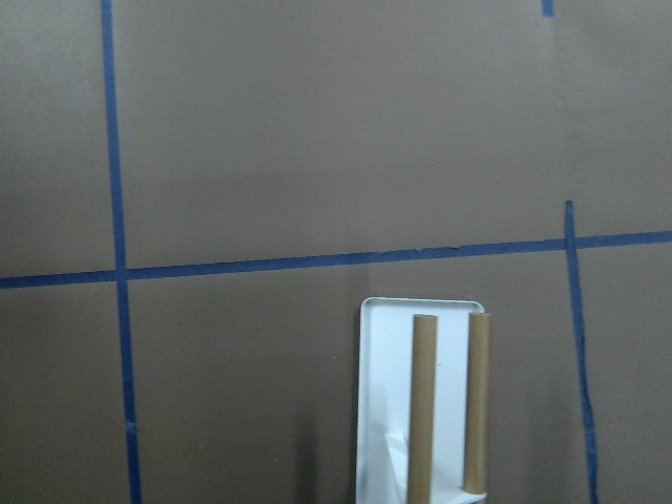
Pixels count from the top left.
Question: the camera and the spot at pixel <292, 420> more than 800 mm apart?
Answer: no

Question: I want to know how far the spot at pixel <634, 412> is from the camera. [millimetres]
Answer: roughly 426 mm

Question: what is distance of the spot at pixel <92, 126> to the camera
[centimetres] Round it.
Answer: roughly 45 cm

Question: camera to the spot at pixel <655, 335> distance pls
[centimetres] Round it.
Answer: roughly 43 cm

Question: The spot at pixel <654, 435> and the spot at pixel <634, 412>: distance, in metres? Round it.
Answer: roughly 0.03 m

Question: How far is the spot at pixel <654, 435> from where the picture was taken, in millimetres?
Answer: roughly 425 mm

